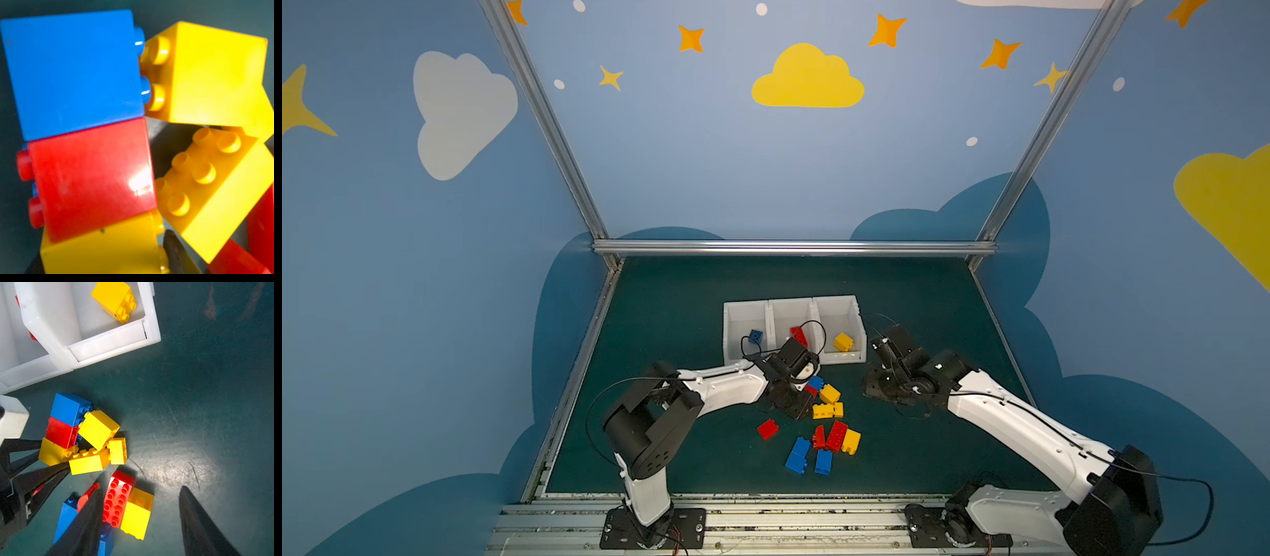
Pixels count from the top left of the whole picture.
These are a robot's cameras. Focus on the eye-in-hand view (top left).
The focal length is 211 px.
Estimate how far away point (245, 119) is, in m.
0.087
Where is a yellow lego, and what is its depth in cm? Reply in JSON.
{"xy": [100, 257], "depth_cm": 7.1}
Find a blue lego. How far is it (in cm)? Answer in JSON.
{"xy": [74, 71], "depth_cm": 6.4}
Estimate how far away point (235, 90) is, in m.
0.082
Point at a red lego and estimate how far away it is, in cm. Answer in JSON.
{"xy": [90, 176], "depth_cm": 6.8}
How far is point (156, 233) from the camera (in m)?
0.077
